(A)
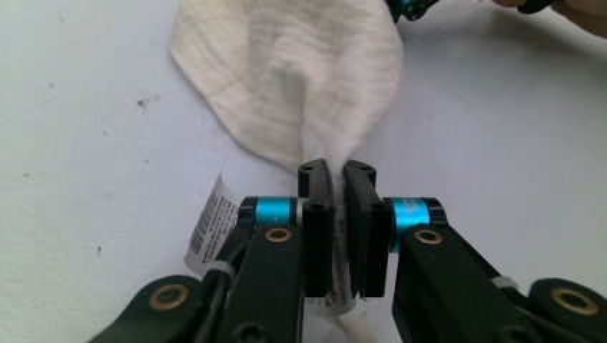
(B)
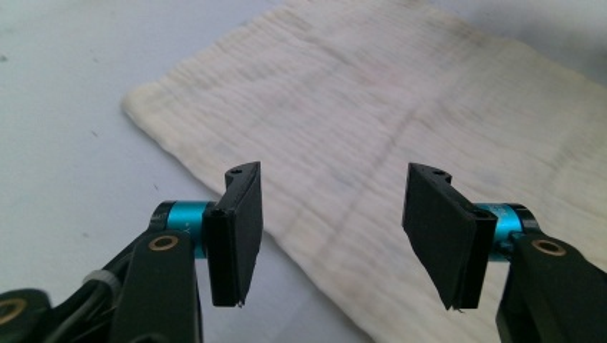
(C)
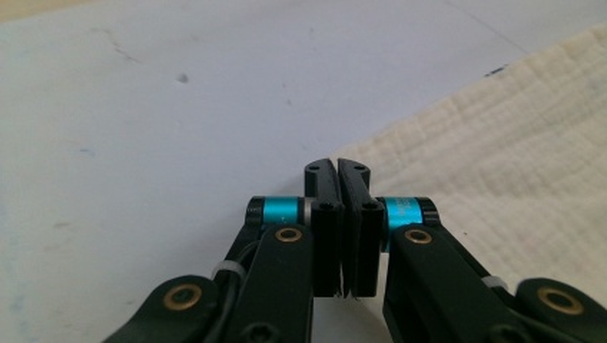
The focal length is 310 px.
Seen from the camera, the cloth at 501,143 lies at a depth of 0.159 m.
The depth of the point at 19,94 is 0.157 m.
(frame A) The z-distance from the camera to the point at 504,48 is 0.241 m.
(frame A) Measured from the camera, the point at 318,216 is 0.077 m away.
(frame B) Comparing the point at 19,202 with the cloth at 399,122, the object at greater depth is the cloth at 399,122.
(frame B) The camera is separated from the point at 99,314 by 0.061 m.
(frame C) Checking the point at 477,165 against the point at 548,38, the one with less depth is the point at 477,165.
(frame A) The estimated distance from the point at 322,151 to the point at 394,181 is 0.057 m.
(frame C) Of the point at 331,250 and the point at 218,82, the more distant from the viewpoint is the point at 218,82.
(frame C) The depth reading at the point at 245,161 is 0.144 m.
